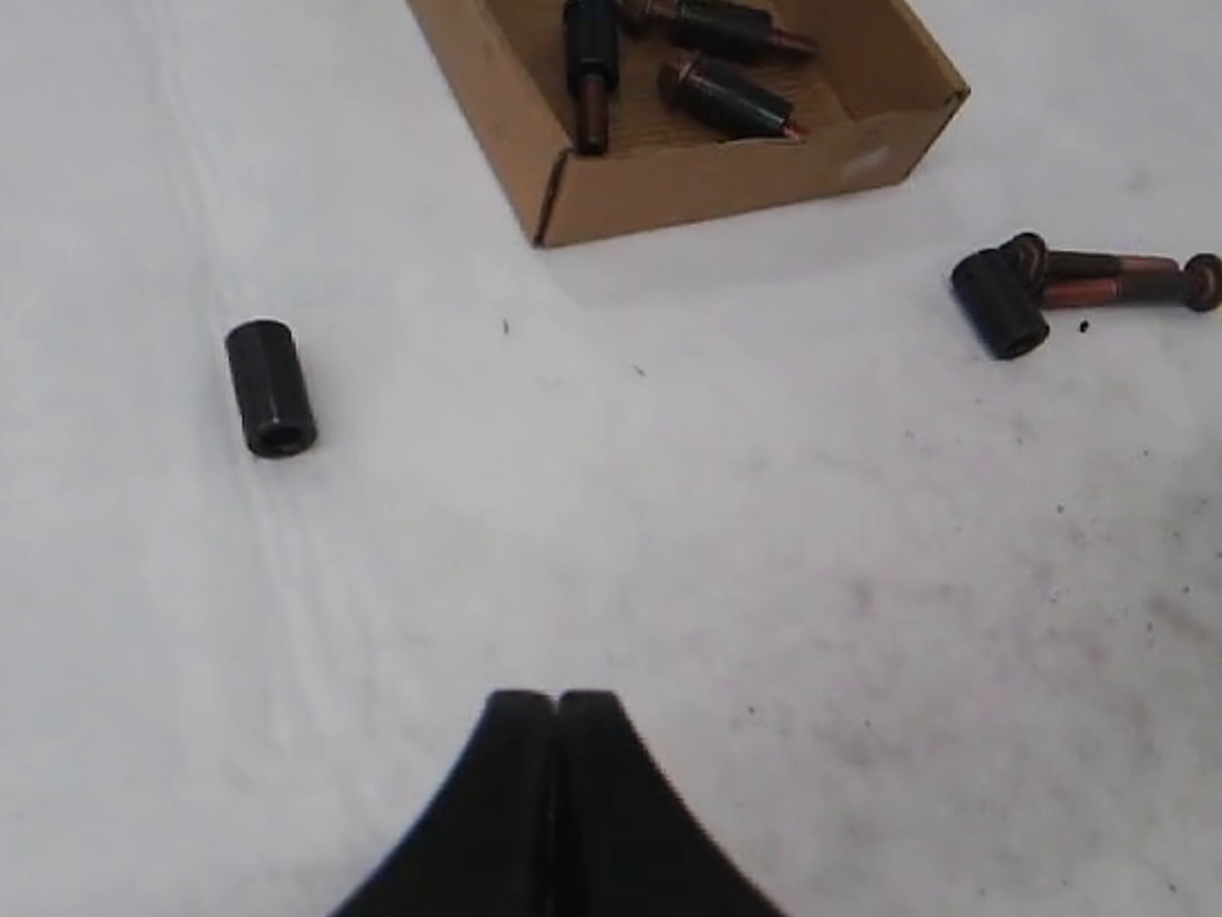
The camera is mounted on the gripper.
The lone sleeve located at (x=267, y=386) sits 28.3 centimetres from the camera.
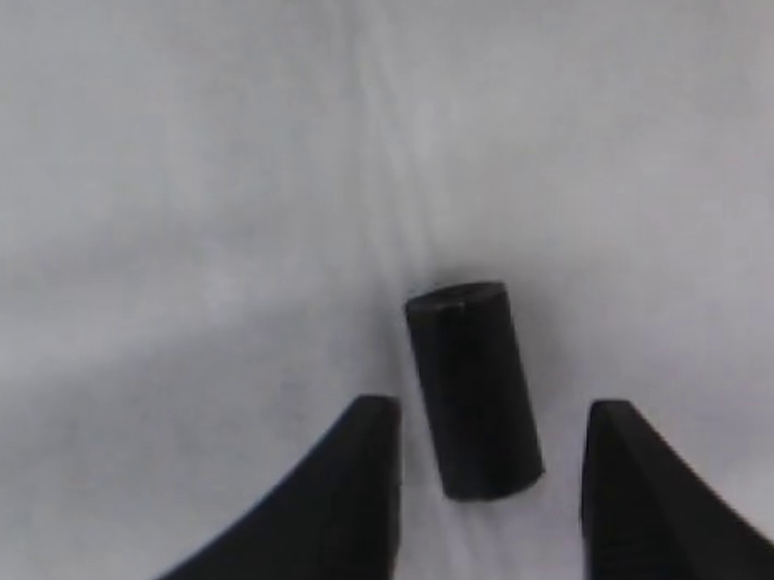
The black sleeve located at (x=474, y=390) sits 13.0 centimetres from the camera.
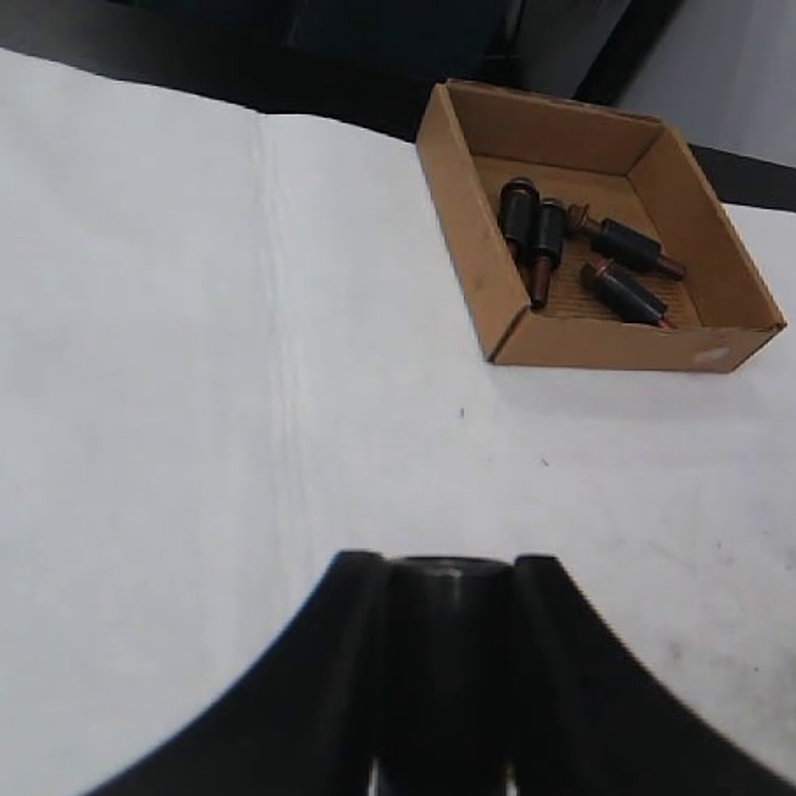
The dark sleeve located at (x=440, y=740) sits 10.7 centimetres from the camera.
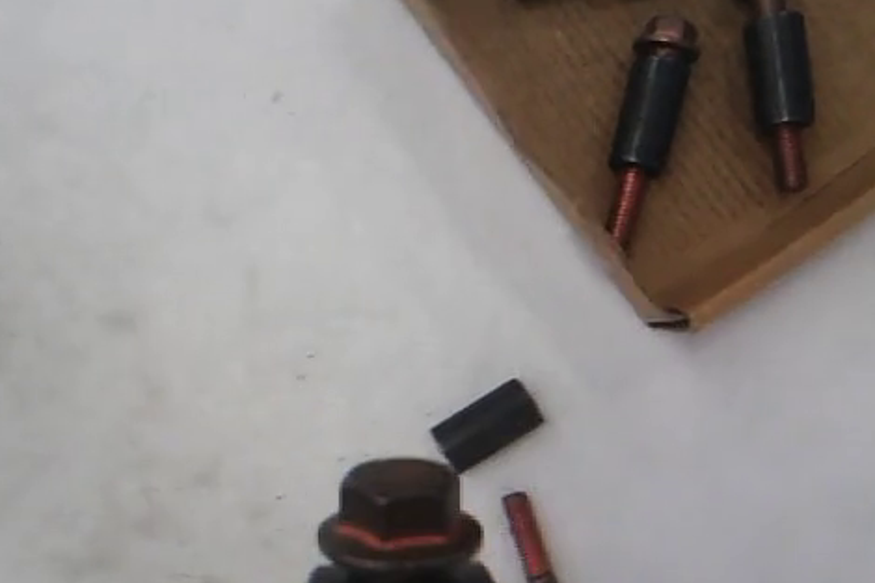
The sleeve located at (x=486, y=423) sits 29.0 centimetres from the camera.
